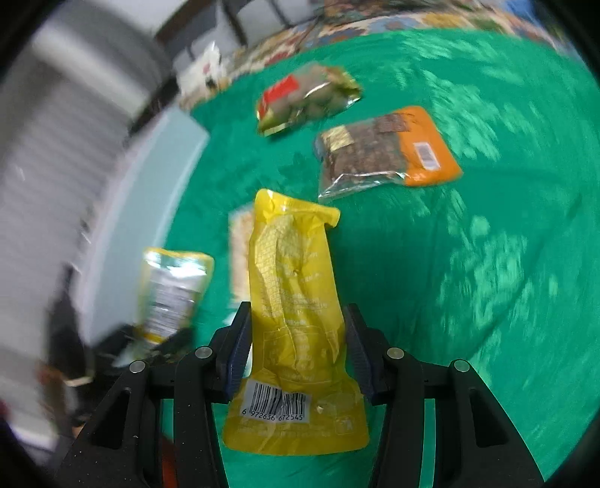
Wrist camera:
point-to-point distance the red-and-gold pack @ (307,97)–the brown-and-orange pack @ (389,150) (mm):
103
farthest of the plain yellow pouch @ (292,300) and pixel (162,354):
pixel (162,354)
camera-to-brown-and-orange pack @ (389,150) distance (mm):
157
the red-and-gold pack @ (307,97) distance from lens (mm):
194
